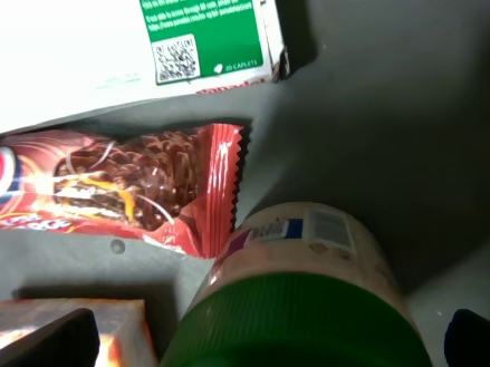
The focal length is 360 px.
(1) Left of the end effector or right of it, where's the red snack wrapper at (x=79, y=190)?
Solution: From what I can see, left.
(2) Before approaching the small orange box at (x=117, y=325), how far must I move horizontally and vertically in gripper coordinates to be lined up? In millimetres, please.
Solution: The alignment correction needed for the small orange box at (x=117, y=325) in the gripper's frame is 58 mm to the left and 32 mm down.
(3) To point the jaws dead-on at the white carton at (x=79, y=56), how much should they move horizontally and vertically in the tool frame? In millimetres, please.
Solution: To center the white carton at (x=79, y=56) on the tool axis, the gripper moves 59 mm to the left and 63 mm up.
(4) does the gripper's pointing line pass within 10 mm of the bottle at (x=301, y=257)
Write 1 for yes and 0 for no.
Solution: 0
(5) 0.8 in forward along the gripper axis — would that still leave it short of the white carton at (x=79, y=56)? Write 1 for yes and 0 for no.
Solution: 1
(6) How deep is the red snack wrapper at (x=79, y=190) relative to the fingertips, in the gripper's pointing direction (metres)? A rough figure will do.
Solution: I'd say 0.04 m.
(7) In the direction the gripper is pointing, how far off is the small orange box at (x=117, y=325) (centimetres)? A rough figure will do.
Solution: About 3 cm along the axis.
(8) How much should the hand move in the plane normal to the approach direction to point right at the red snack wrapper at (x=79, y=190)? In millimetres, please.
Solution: The gripper should go 66 mm to the left and 20 mm up.
